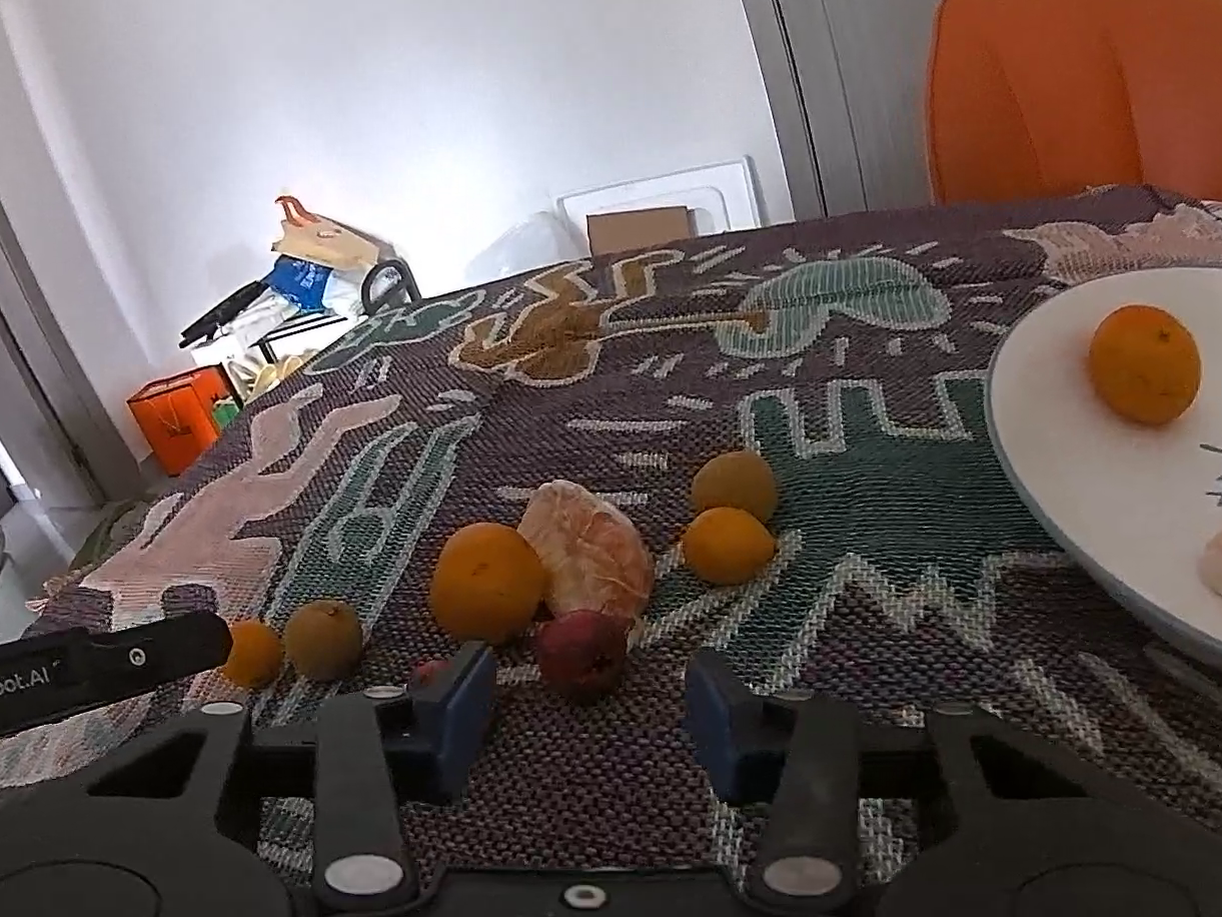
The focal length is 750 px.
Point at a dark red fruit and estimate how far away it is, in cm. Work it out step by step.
Location: (582, 654)
Edge pixels: (534, 657), (627, 657)
Apparent size = 627 - 534 = 93 px
True size ≈ 2.5 cm
Depth = focal length × true size / apparent size = 750 × 2.5 / 93 = 20.2 cm
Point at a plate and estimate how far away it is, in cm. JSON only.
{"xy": [1056, 462], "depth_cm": 18.4}
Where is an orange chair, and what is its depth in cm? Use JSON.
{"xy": [1131, 101], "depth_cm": 52.3}
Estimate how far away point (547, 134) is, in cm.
163.3
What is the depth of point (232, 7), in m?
1.557
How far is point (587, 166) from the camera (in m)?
1.662
